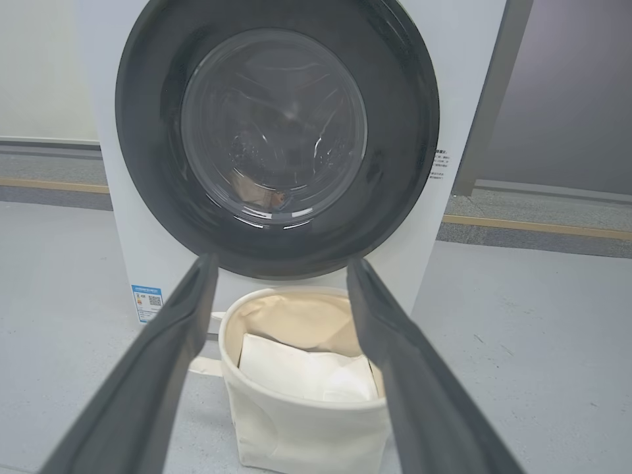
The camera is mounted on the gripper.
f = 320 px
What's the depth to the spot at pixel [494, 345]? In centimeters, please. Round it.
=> Close to 84 centimeters.
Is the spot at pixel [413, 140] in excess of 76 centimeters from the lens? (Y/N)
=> N.
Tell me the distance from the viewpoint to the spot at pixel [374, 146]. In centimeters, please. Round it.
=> 49 centimeters.
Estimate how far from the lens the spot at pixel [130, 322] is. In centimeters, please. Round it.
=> Its depth is about 79 centimeters.
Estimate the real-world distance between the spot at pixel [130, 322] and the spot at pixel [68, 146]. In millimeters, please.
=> About 1134 millimeters apart.
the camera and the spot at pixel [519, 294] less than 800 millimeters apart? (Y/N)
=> N.
